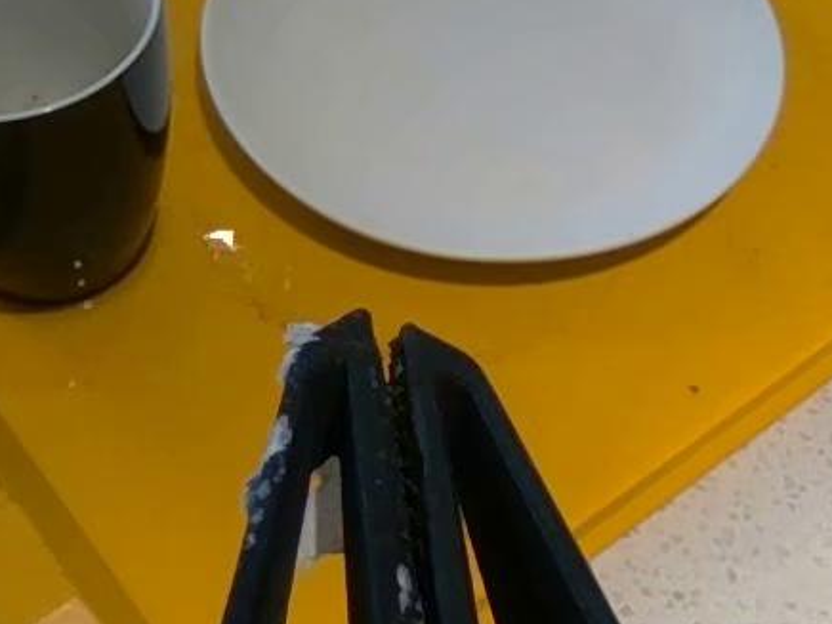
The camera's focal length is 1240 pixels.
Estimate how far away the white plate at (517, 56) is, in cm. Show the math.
Actual size ≈ 20.4 cm
Opposite edges: (203, 56), (781, 56)
Size in the image = 781 − 203 = 578 px
Distance = focal length × actual size ÷ size in the image = 1240 × 20.4 ÷ 578 = 43.8 cm
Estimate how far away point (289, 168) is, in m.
0.414
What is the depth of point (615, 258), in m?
0.410
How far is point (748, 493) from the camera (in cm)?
36.7
